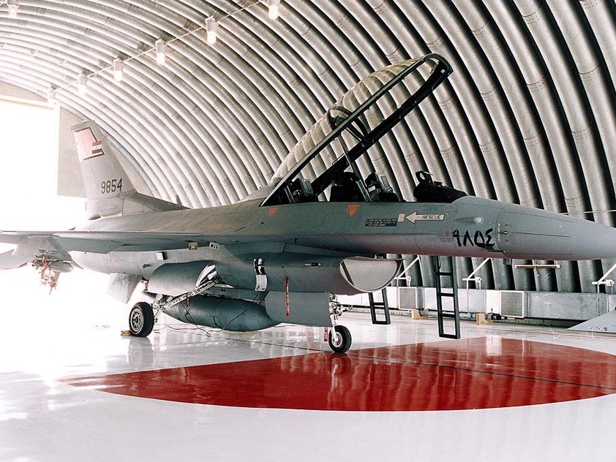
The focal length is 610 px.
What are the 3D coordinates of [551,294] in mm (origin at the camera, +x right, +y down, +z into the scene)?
(5158, 1351, 12798)

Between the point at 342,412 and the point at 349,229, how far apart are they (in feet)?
10.7

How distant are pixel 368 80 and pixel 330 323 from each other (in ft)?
10.9

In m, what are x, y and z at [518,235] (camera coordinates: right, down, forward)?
(2.40, 0.05, 6.89)

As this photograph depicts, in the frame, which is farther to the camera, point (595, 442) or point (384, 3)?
point (384, 3)

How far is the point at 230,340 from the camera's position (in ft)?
33.6

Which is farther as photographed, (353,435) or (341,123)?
(341,123)

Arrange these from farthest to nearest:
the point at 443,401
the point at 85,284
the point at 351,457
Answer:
1. the point at 85,284
2. the point at 443,401
3. the point at 351,457

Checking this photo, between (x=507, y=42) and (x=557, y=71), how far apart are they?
3.41 feet

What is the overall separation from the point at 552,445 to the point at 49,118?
65.5 ft

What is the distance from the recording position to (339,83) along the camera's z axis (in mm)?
14266

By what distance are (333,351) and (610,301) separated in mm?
6514

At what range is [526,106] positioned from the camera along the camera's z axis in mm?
11832

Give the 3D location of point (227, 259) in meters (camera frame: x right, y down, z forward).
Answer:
(-1.18, 0.42, 8.94)

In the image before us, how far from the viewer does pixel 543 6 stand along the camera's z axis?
35.0 feet

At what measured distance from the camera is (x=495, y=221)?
6994mm

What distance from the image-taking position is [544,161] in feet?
39.7

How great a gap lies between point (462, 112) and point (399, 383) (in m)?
8.19

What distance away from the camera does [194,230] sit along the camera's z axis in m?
9.52

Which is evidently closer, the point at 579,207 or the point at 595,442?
the point at 595,442

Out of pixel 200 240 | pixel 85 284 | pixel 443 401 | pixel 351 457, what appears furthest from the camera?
pixel 85 284

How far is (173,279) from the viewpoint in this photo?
29.9ft

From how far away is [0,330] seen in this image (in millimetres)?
10470
